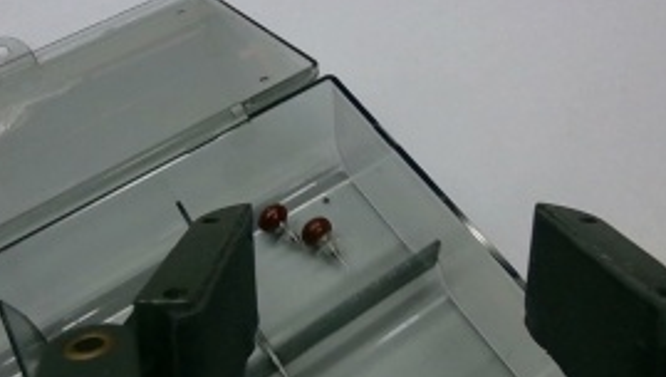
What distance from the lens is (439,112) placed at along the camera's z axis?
0.744 ft

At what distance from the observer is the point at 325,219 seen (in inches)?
7.41

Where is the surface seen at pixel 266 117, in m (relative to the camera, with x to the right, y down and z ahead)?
(-0.021, -0.023, 0.176)

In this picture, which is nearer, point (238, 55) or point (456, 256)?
point (456, 256)

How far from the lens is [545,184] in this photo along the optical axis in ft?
0.675

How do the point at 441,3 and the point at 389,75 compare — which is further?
the point at 441,3

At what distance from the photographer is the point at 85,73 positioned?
246 millimetres

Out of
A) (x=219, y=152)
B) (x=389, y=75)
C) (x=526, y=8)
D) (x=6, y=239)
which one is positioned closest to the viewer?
(x=6, y=239)

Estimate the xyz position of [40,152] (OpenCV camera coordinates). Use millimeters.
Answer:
(-119, -14, 222)

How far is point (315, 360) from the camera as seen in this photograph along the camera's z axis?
171 millimetres

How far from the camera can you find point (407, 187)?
167 mm

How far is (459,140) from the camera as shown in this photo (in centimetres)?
21.9

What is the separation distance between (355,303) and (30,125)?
15.8cm

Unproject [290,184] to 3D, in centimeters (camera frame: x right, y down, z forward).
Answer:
(-1.6, -0.1, 20.7)

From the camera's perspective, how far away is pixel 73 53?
0.253m

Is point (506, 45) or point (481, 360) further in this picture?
point (506, 45)

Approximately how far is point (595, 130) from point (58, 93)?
0.757ft

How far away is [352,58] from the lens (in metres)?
0.245

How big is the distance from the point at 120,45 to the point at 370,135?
0.146 meters

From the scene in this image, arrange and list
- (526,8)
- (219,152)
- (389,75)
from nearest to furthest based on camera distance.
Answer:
1. (219,152)
2. (389,75)
3. (526,8)

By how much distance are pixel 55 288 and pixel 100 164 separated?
59 millimetres

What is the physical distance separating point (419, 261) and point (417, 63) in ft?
0.328

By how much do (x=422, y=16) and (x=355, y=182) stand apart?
4.06 inches
